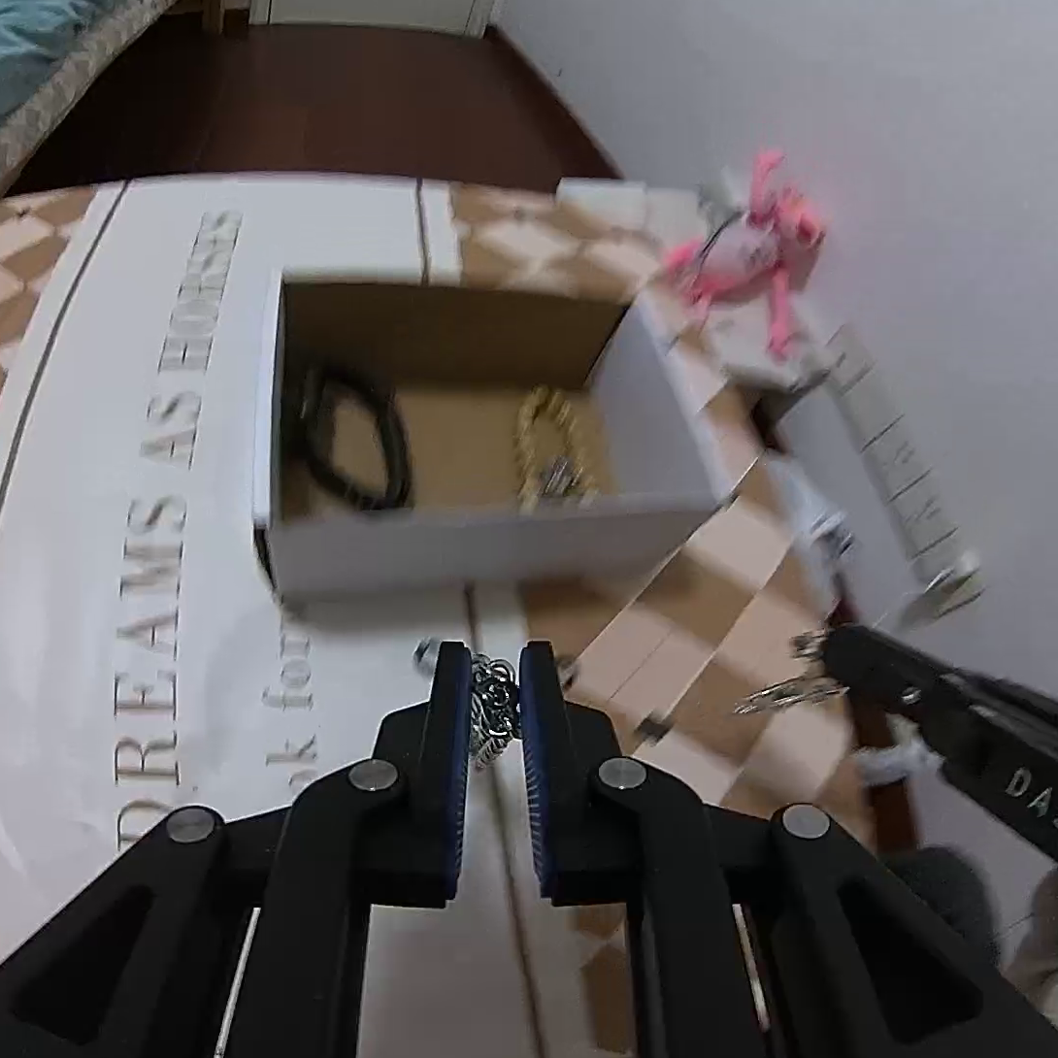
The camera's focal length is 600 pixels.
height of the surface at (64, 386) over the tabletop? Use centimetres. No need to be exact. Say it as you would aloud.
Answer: Zero centimetres
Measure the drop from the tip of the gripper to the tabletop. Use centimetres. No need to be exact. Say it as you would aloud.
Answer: Eleven centimetres
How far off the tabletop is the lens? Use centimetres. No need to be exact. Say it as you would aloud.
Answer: Twenty-four centimetres
